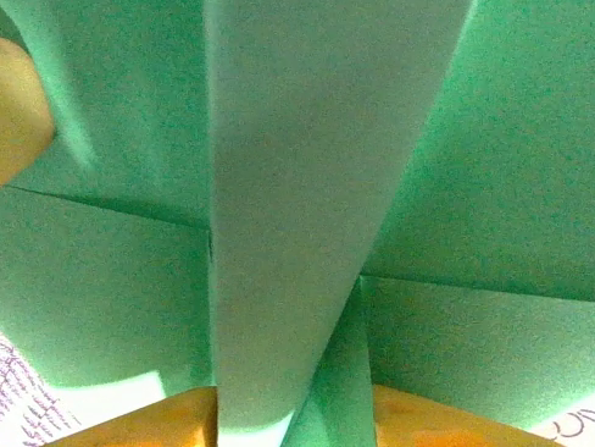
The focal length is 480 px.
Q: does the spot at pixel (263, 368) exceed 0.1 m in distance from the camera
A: no
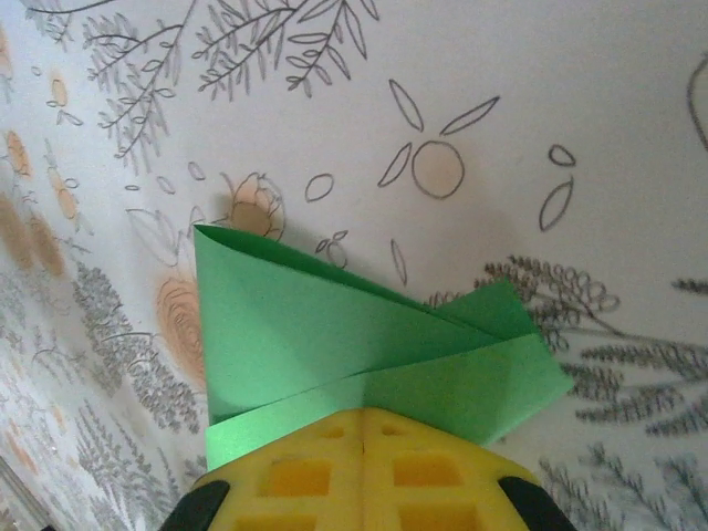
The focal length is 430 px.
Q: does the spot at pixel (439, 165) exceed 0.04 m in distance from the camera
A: yes
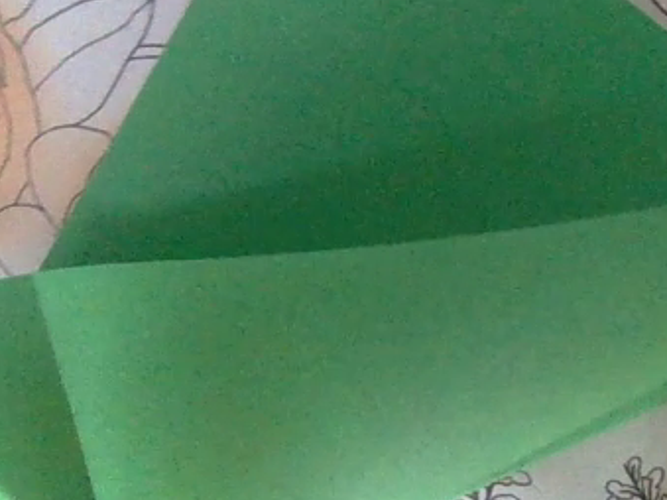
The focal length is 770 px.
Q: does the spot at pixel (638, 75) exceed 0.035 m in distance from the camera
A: yes
